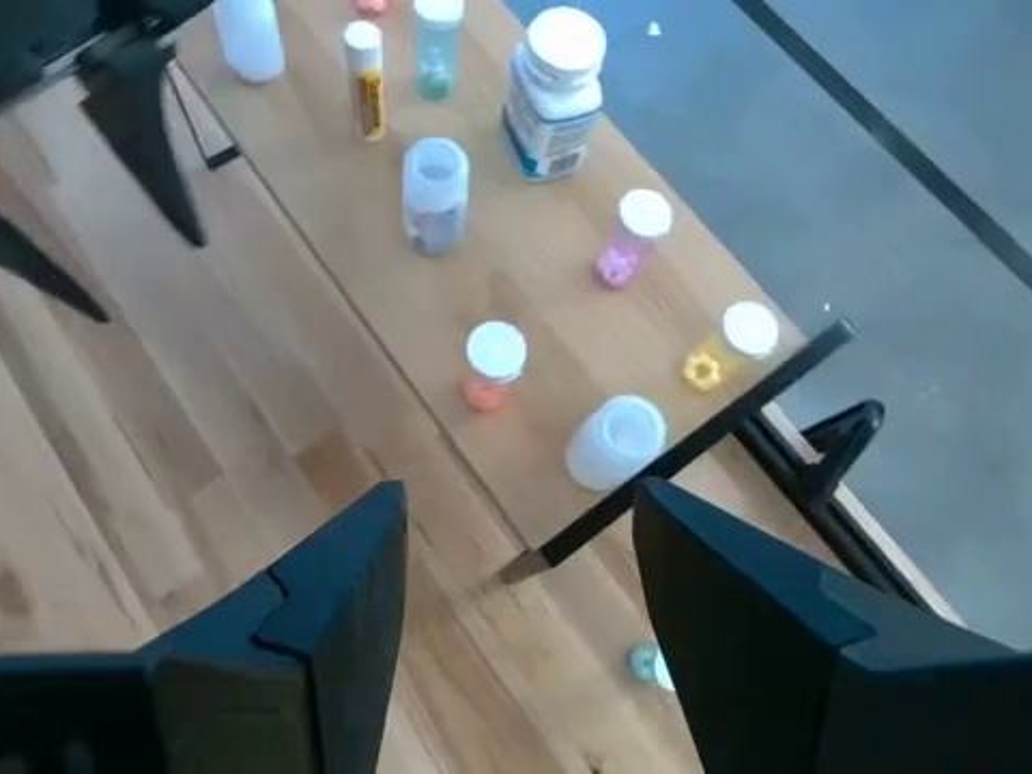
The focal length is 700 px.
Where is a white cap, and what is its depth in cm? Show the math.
Pixel: (749, 321)
Edges: (723, 330), (779, 330)
Span in the image = 779 − 723 = 56 px
Actual span ≈ 2.7 cm
Distance = focal length × actual span / span in the image = 700 × 2.7 / 56 = 33.8 cm
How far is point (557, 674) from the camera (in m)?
0.465
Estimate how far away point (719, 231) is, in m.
1.578
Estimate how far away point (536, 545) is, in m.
0.341
